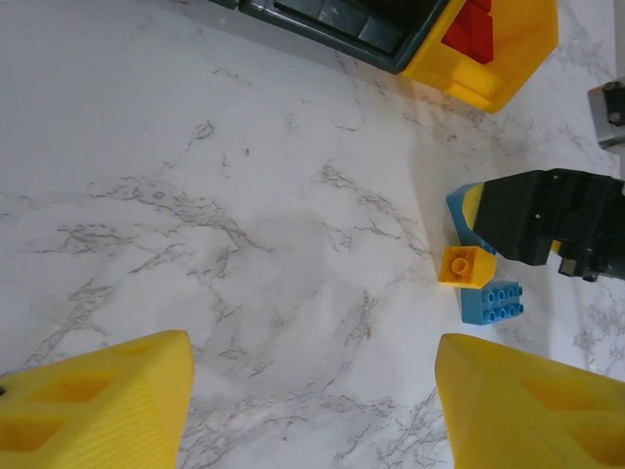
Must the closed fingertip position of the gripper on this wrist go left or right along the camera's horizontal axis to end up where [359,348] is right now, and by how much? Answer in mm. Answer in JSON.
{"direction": "right", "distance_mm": 33}

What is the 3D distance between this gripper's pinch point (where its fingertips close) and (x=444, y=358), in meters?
0.03

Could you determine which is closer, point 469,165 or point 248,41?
point 248,41

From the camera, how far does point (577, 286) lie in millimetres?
471

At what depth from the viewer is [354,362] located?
0.26m

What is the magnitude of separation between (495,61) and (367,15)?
0.521 feet

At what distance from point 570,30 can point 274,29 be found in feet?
1.52

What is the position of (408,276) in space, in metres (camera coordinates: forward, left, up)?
(0.299, -0.076, -0.034)

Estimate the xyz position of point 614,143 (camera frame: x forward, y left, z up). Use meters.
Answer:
(0.231, -0.185, 0.055)

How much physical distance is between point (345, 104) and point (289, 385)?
0.19 m

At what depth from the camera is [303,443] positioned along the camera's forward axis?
23.8 centimetres

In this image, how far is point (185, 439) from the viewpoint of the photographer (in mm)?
198

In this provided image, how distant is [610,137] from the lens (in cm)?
23.0

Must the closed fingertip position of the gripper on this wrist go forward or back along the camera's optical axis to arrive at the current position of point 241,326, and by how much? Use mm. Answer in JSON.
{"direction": "forward", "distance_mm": 124}

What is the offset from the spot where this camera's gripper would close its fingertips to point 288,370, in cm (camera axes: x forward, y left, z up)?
(13.9, 1.5, -5.5)

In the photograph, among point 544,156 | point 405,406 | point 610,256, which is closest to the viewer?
point 610,256

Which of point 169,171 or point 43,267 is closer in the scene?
point 43,267

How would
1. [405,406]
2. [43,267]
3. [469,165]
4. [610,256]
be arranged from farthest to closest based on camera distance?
1. [469,165]
2. [405,406]
3. [610,256]
4. [43,267]

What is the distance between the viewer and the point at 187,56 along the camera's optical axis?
0.21m

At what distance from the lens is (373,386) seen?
0.27 meters

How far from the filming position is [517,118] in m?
0.41

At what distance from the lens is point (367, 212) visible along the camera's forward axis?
0.28 m

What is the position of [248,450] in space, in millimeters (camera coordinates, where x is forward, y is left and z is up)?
(218, 36, -125)

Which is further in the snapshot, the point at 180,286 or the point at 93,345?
the point at 180,286

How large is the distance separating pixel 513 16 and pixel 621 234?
0.676 ft

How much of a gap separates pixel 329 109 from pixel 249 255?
0.380 feet

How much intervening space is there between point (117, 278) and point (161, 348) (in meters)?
0.12
